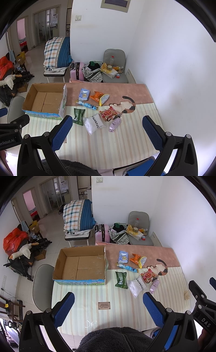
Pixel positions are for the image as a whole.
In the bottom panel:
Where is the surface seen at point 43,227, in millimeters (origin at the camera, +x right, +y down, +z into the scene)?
(-2607, -1593, 2218)

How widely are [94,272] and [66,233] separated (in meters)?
1.115

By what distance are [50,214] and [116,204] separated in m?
4.002

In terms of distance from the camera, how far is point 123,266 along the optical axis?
24.01 inches

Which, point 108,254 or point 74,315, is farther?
point 108,254

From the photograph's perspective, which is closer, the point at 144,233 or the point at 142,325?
the point at 142,325

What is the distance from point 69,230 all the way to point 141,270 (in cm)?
124.4

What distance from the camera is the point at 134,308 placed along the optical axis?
0.488 meters

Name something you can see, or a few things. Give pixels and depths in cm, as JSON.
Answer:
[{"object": "table", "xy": [94, 297], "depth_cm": 51.6}]

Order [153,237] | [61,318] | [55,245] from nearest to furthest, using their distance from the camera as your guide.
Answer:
1. [61,318]
2. [153,237]
3. [55,245]

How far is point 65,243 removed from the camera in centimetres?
173.2

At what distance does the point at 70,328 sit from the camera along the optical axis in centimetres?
40.1

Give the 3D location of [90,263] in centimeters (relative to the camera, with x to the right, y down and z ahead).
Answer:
(-13.8, -3.3, 63.0)

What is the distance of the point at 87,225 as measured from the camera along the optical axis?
3.803ft

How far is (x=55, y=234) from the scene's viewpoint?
6.325ft

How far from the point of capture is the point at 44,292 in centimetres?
46.5

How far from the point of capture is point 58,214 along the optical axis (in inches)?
104.83

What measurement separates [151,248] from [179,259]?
39.7 centimetres
